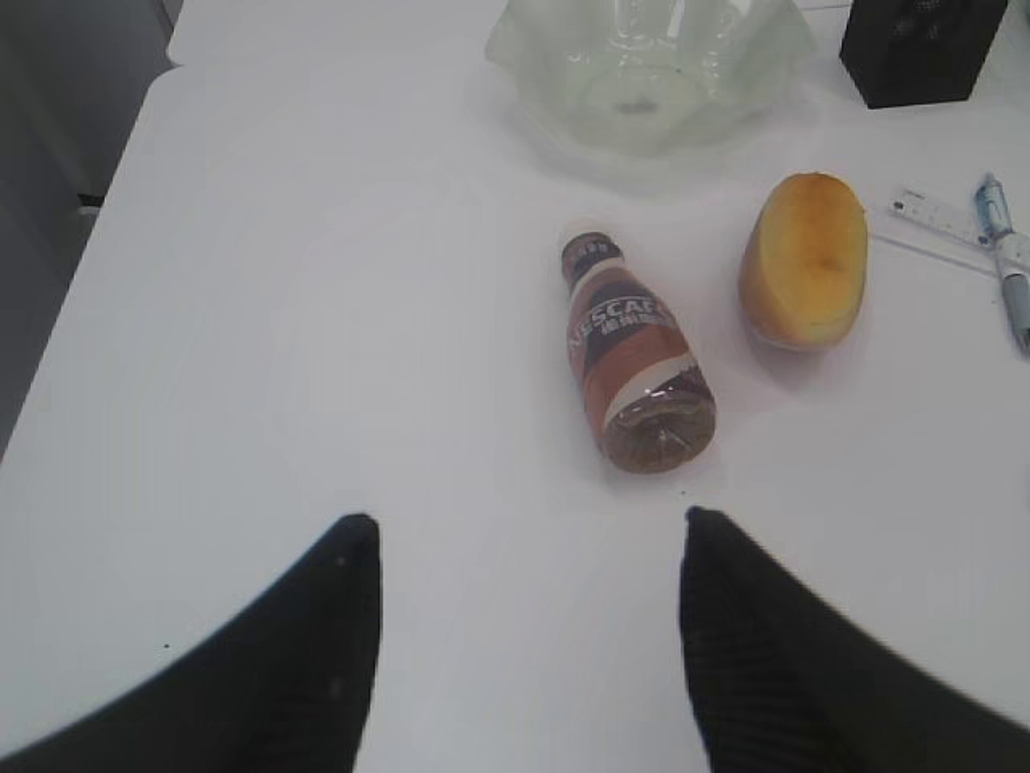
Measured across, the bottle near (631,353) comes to 6 centimetres.
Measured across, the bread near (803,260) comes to 6 centimetres.
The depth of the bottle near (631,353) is 37 centimetres.
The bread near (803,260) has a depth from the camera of 39 centimetres.
